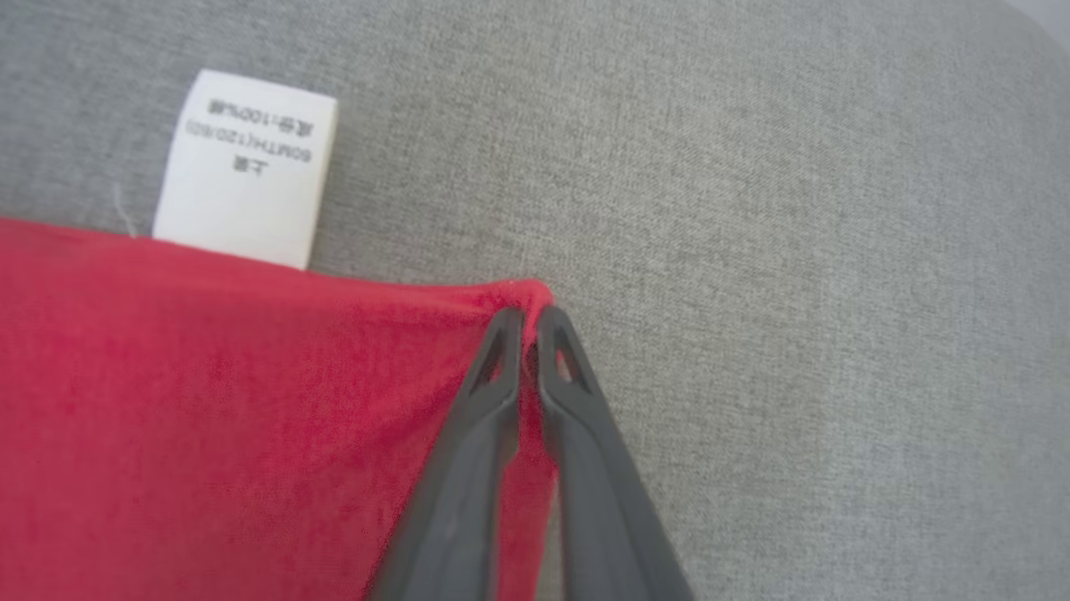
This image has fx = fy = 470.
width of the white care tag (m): 0.029
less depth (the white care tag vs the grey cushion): white care tag
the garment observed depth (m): 0.084
